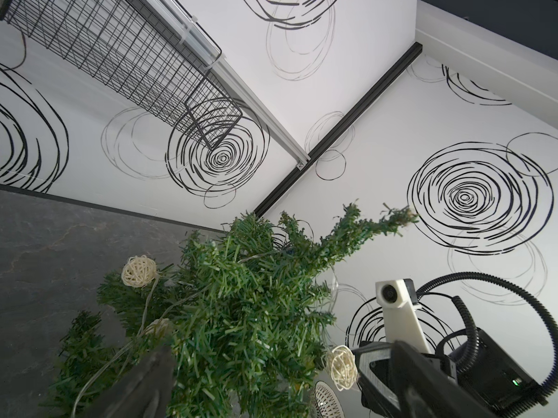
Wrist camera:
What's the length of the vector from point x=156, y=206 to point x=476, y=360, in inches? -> About 29.5 inches.
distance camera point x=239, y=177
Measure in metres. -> That's 0.805 metres.
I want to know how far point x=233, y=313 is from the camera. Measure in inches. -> Roughly 7.8 inches from the viewpoint.
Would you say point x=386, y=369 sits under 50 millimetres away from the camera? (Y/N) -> N
